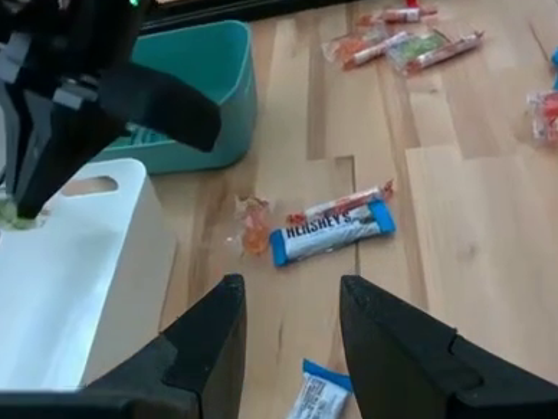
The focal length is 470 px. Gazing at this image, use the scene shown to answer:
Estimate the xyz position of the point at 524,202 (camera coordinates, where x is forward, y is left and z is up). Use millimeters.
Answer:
(349, -178, 5)

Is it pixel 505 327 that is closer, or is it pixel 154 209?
pixel 505 327

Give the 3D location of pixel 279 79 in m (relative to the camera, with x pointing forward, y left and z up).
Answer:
(0.519, 0.000, 0.144)

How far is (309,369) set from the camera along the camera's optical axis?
288 mm

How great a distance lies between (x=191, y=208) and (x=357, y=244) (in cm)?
15.4

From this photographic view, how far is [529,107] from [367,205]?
173 millimetres

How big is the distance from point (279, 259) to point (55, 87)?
0.643 ft

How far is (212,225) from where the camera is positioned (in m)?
0.40

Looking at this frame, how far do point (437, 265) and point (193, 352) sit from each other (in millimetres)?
291

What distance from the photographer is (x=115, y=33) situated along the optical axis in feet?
0.81

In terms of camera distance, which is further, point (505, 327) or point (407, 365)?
point (505, 327)

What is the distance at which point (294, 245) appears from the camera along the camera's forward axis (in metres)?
0.35

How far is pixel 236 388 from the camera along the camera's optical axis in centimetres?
8.9

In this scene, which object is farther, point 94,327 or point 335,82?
point 335,82

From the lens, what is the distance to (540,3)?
0.50m

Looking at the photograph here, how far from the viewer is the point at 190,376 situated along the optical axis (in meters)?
0.06

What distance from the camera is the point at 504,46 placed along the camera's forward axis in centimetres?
47.0

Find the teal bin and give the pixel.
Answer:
(200, 82)
